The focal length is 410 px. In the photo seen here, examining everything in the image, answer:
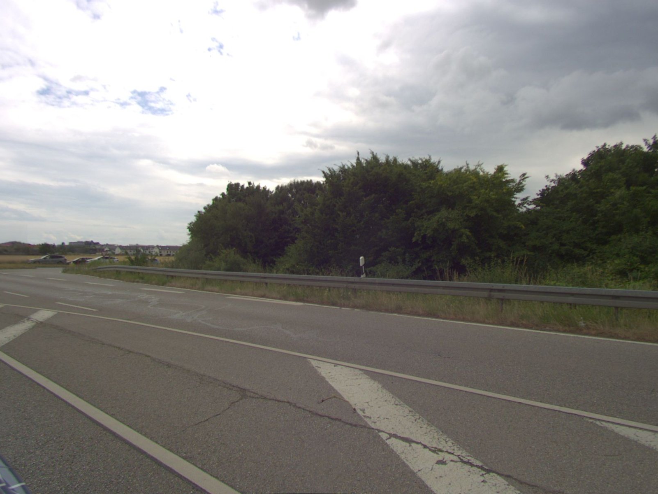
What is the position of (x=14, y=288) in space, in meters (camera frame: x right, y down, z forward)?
(-14.63, 1.89, 18.38)

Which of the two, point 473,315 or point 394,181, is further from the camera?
point 394,181

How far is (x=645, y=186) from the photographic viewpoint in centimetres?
1722

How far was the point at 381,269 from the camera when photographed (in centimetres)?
1696

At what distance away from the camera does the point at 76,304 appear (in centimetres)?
1198

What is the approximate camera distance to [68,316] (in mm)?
9559

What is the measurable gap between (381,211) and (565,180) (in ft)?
27.9

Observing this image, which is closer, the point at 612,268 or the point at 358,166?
the point at 612,268

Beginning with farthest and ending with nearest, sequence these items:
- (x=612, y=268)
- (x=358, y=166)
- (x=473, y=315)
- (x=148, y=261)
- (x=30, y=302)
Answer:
(x=148, y=261) → (x=358, y=166) → (x=612, y=268) → (x=30, y=302) → (x=473, y=315)

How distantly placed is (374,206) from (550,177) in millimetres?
9583

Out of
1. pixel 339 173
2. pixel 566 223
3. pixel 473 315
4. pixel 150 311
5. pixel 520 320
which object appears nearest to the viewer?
pixel 520 320

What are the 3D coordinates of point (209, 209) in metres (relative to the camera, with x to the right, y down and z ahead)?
(-9.75, -2.97, 32.84)

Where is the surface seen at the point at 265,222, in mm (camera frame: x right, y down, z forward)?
(-4851, -1797, 30675)

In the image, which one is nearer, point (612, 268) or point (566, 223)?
point (612, 268)

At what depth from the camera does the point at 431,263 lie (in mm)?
21430

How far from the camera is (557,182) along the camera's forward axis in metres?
22.0

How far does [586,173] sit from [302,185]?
27.9 metres

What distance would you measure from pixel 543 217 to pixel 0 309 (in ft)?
65.4

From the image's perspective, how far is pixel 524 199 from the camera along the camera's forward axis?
61.8 ft

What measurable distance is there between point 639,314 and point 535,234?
9149mm

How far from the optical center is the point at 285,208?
3303 centimetres

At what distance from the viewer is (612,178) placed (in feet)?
55.5

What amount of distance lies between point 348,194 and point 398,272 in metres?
5.52
